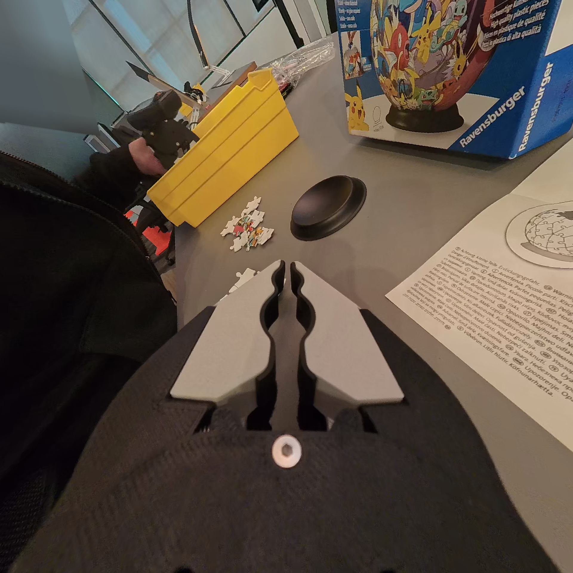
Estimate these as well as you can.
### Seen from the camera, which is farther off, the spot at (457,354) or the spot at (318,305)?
The spot at (457,354)

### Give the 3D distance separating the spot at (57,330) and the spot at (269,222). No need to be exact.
About 10 inches

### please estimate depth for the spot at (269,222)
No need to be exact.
About 13 inches

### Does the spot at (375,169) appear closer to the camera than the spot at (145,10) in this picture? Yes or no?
Yes

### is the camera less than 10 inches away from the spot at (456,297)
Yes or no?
Yes

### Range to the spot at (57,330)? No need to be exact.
About 8 inches

